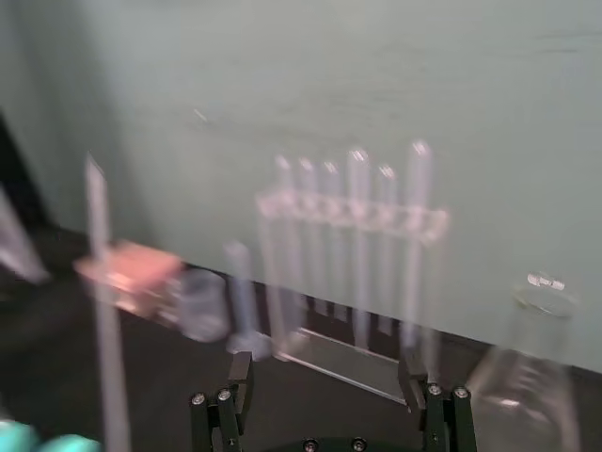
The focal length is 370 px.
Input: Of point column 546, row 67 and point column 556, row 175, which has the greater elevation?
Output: point column 546, row 67
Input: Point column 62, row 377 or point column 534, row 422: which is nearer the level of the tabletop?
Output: point column 62, row 377
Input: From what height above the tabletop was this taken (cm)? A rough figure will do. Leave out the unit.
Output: 31
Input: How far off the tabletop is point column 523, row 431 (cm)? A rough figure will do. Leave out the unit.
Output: 2
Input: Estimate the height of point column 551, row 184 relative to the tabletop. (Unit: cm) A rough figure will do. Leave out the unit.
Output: 10
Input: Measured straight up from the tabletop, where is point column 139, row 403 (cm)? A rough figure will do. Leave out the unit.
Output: 0
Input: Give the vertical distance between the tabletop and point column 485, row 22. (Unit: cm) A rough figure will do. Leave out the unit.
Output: 32
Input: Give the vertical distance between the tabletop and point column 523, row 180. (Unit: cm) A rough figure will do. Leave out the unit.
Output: 10
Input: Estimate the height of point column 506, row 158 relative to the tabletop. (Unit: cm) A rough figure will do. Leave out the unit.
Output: 13
